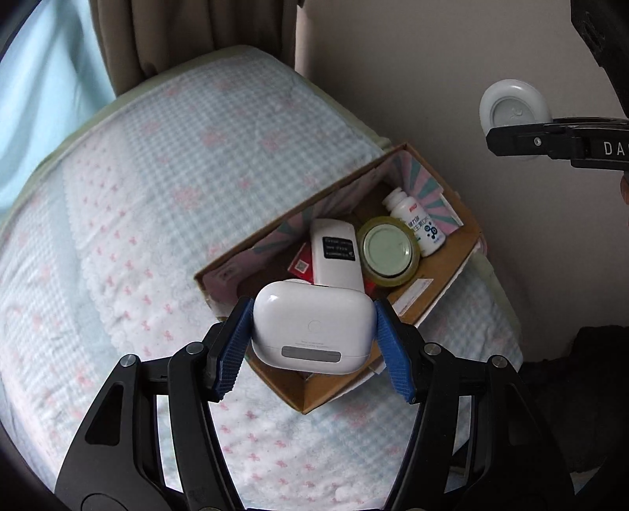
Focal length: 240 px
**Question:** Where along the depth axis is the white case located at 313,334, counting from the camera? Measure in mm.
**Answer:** 97 millimetres.

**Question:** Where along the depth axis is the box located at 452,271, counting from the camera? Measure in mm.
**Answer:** 253 millimetres.

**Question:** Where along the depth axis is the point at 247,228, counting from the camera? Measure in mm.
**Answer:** 335 millimetres.

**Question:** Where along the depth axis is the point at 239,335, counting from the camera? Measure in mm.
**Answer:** 87 millimetres.

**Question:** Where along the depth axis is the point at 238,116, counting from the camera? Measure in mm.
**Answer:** 396 millimetres.

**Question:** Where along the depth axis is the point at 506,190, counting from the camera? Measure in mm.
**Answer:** 404 millimetres.

